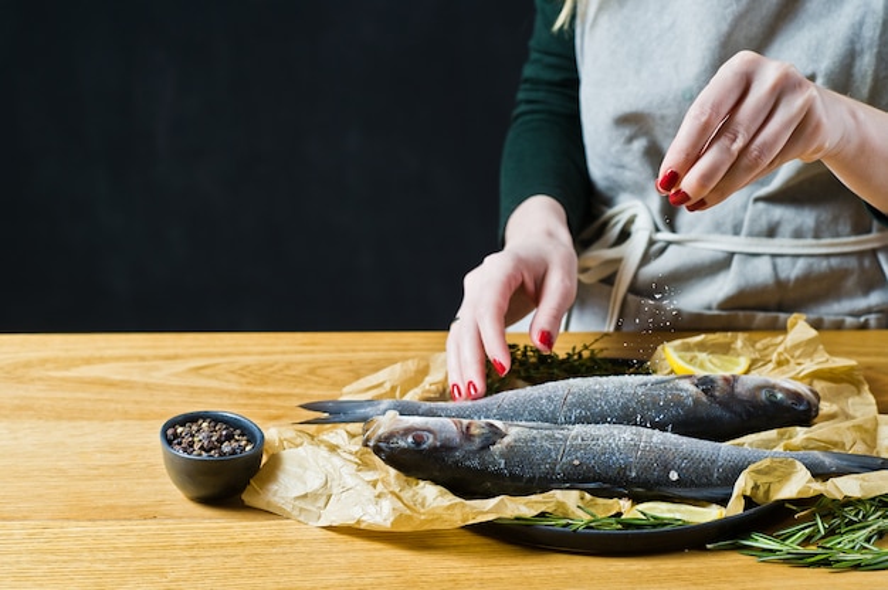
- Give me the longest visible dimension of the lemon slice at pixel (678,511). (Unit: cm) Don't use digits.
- Six centimetres
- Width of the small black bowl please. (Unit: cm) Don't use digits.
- Six centimetres
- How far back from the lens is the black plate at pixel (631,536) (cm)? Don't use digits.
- Ninety-nine centimetres
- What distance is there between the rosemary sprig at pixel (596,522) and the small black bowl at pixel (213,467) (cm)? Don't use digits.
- Twenty-three centimetres
